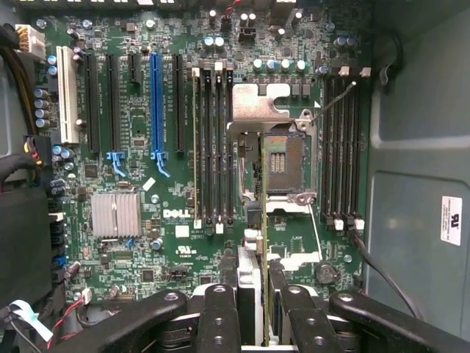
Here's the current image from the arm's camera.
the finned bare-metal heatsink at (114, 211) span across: 4.6 cm
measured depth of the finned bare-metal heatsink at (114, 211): 27.7 cm
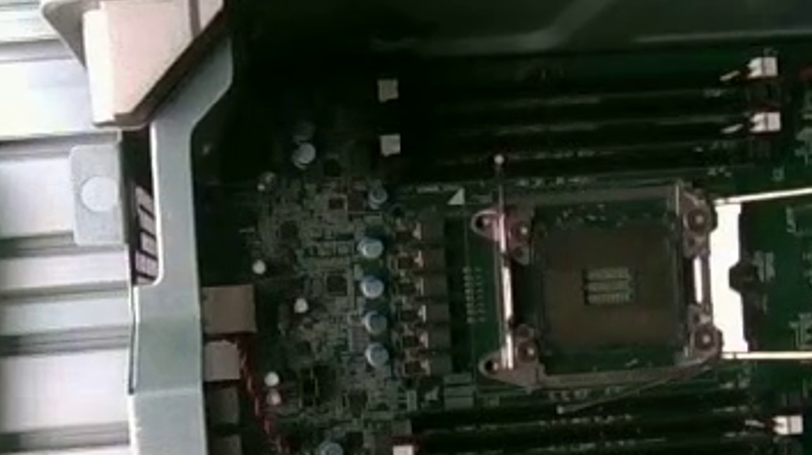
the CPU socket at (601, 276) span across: 8.3 cm
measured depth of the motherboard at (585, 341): 35.2 cm
